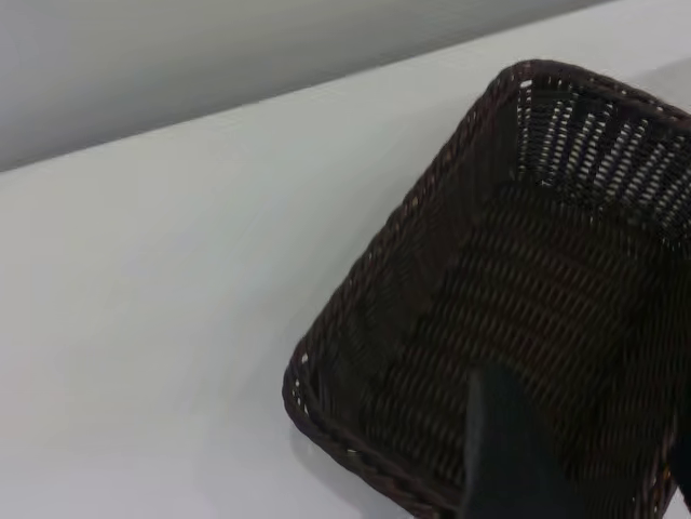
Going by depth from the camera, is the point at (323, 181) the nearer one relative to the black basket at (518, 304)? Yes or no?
no
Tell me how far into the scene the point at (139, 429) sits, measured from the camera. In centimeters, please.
50.3 cm
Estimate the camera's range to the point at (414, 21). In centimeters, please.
73.2 cm
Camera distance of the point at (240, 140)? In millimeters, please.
639 mm
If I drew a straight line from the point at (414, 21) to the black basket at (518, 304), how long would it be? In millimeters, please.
384 mm
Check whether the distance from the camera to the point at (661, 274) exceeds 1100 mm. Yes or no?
no
